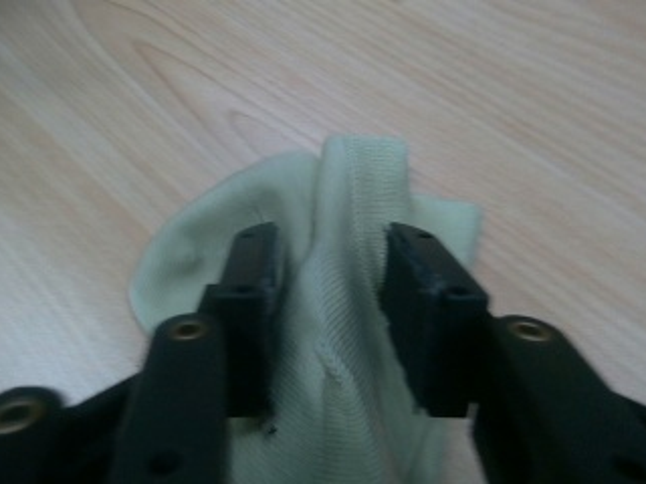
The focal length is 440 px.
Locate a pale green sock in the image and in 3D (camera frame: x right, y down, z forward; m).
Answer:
(336, 404), at (0.002, 0.030, 0.081)

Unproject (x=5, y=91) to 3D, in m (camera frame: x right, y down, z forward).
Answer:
(-0.112, -0.053, 0.146)

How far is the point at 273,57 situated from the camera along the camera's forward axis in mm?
159

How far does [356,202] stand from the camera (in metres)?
0.10

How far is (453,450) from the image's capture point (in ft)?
0.30

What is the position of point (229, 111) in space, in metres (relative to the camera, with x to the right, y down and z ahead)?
(-0.032, -0.044, 0.146)

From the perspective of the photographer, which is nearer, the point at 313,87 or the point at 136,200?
the point at 136,200

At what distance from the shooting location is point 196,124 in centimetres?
14.3

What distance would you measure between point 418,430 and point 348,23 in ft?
0.48

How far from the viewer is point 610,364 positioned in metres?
0.12

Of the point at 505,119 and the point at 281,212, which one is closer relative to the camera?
the point at 281,212

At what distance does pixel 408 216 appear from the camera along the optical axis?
0.10m

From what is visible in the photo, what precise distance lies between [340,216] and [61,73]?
4.98 inches

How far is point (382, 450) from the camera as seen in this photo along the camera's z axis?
0.08 m

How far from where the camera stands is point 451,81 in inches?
6.19

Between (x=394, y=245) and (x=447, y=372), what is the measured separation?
0.084 ft

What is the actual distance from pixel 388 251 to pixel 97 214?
8.9cm

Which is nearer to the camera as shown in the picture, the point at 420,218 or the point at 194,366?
the point at 194,366
